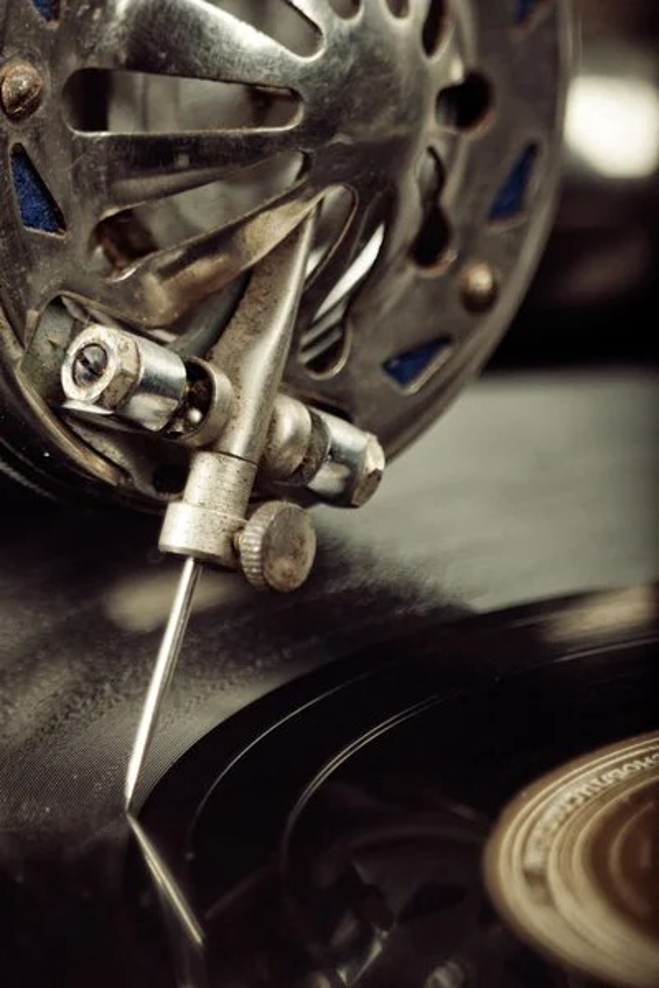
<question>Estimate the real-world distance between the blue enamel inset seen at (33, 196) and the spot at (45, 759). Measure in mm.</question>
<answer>33</answer>
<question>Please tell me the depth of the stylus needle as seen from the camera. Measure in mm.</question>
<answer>120</answer>
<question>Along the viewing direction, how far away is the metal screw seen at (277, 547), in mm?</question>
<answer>119</answer>
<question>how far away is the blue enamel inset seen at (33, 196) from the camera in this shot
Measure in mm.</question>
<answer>124</answer>
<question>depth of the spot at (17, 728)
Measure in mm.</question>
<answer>122</answer>
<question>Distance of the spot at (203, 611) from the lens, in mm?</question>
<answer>141</answer>
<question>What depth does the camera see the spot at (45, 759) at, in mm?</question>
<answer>119</answer>
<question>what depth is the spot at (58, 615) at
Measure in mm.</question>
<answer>139</answer>
